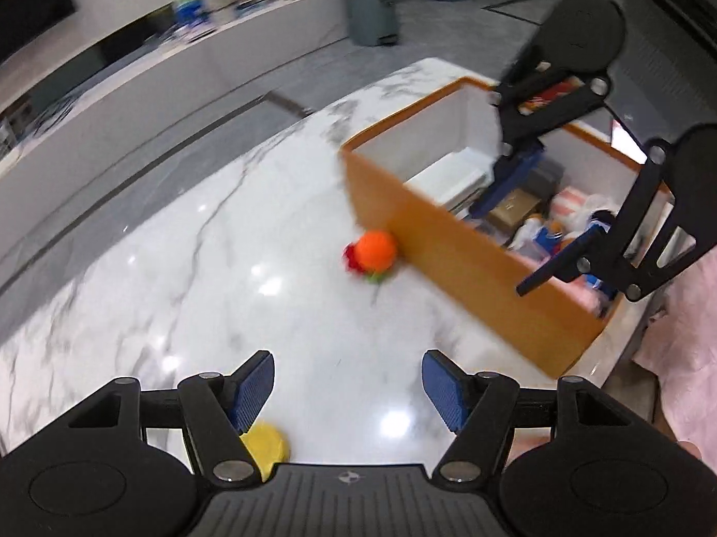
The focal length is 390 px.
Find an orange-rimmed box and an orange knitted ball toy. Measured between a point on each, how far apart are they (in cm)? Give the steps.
Orange-rimmed box: pixel (547, 325), depth: about 27.5 cm
Orange knitted ball toy: pixel (377, 246), depth: about 38.3 cm
Offset across the image: about 14.6 cm
Depth offset = 38.3 - 27.5 = 10.8 cm
Distance = sqrt(offset across the image^2 + depth offset^2) = sqrt(14.6^2 + 10.8^2) = 18.2 cm
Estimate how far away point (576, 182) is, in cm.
40.5
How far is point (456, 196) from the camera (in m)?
0.436
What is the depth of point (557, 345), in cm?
27.6
